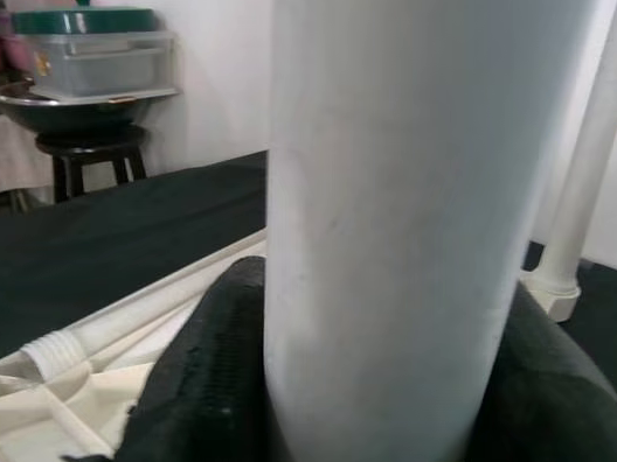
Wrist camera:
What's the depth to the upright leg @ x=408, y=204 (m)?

0.058 metres or so.

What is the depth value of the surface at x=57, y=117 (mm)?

Its depth is about 935 millimetres.

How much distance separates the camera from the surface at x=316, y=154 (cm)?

Somewhere near 6.1 centimetres.

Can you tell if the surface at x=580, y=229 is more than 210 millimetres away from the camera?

Yep

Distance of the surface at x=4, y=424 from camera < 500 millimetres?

Yep

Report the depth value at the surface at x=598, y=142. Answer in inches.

Maybe 18.7 inches.

